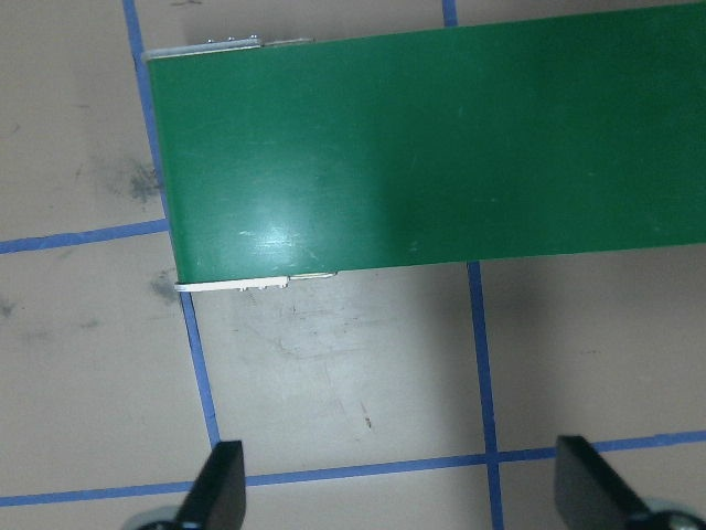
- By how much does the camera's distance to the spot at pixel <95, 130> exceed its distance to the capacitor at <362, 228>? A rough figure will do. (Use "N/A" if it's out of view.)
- N/A
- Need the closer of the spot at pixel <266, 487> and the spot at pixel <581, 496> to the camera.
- The spot at pixel <581, 496>
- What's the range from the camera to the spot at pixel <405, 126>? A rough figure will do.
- Approx. 34 cm
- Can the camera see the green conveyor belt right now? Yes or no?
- Yes
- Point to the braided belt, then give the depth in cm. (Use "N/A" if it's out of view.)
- N/A
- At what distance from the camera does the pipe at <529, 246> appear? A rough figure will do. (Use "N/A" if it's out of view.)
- N/A
